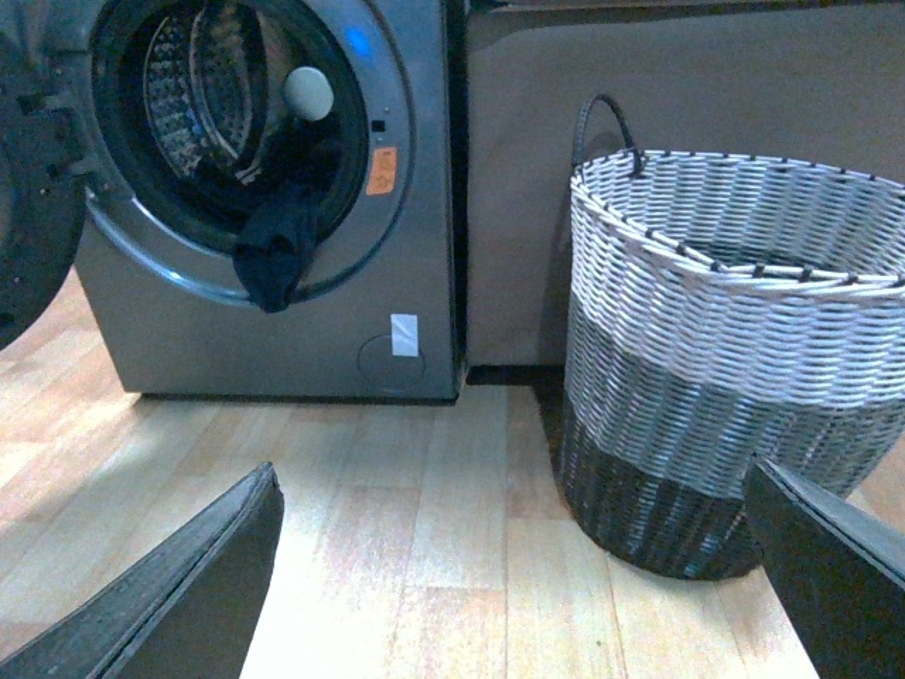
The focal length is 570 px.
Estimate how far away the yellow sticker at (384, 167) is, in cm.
75.6
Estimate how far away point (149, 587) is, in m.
0.070
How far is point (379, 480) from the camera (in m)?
0.857
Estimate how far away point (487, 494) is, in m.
0.838
